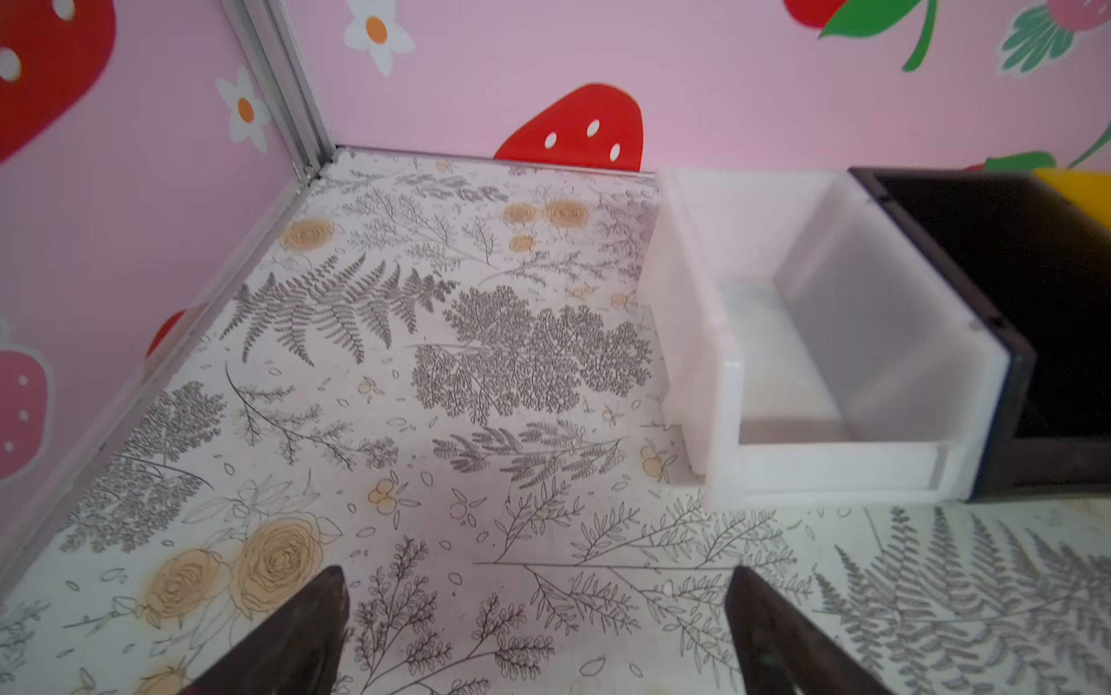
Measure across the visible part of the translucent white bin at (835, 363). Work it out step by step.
True size ≈ 18.7 cm
Edge pixels: (819, 173), (829, 504)
Size in the image = √((829 - 819)² + (504 - 173)²) = 331 px
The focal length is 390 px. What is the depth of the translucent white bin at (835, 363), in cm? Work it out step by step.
Depth = focal length × true size / size in the image = 390 × 18.7 / 331 = 22.0 cm
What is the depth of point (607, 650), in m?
0.168
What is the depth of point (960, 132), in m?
0.361
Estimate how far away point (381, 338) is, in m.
0.260
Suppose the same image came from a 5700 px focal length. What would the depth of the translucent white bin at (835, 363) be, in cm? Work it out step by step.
Depth = focal length × true size / size in the image = 5700 × 18.7 / 331 = 322.0 cm
